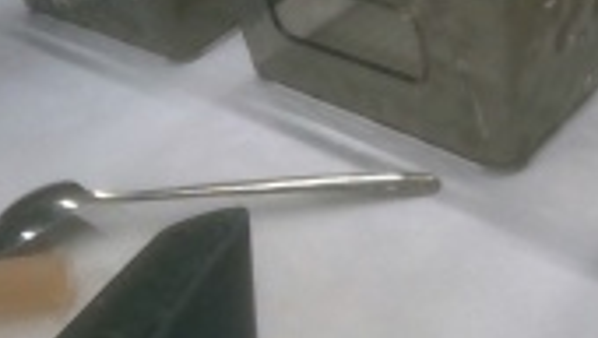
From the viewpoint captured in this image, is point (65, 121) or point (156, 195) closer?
point (156, 195)

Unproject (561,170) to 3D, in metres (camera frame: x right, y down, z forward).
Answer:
(0.098, 0.000, 0.276)

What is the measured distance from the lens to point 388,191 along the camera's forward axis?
29.1 centimetres

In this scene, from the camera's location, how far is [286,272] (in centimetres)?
27.1

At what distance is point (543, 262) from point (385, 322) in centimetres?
5.6

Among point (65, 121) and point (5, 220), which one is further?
point (65, 121)

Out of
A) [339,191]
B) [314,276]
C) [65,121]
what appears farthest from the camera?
[65,121]

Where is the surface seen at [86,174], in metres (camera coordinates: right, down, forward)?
(-0.088, 0.003, 0.346)

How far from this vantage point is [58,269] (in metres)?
0.279

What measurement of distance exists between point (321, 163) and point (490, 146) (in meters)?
0.072

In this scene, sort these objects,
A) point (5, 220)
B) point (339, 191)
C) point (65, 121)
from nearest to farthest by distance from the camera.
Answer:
1. point (339, 191)
2. point (5, 220)
3. point (65, 121)

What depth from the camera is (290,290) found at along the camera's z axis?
0.864ft

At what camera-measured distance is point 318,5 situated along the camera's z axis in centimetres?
31.6

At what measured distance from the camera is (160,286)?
82mm

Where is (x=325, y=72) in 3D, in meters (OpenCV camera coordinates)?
(0.012, -0.041, 0.328)

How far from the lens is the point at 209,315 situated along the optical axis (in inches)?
3.34

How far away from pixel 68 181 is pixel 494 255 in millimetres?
174

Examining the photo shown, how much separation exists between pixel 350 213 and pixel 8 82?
0.222 m

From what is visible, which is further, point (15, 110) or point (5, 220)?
point (15, 110)

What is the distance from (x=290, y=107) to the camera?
0.350 m

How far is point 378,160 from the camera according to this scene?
30.7 centimetres

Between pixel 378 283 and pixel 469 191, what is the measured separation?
53 millimetres

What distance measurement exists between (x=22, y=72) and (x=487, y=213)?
271 millimetres
